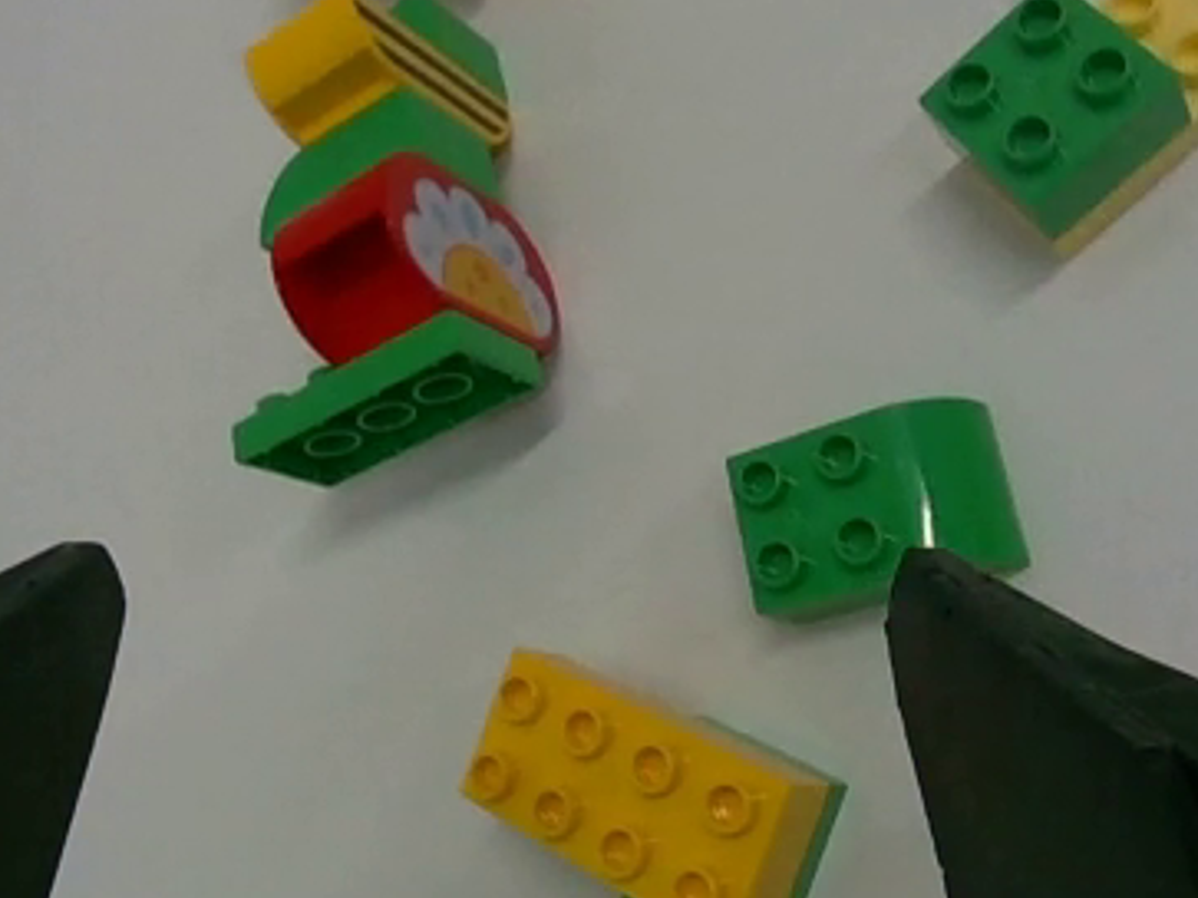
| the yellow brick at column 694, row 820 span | 6.5 cm |
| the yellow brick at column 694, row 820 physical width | 3.2 cm |
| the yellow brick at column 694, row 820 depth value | 22.7 cm |
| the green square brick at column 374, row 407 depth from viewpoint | 27.6 cm |
